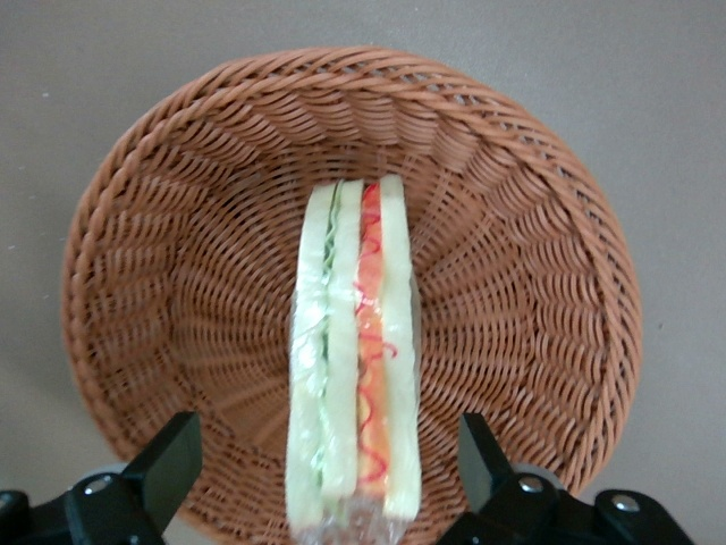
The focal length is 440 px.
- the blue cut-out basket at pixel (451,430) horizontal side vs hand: not in the image
- left-right and up-down from the gripper axis to the sandwich at pixel (354,363): right 0.3 in, up 0.7 in
- basket position in the image: (170,227)
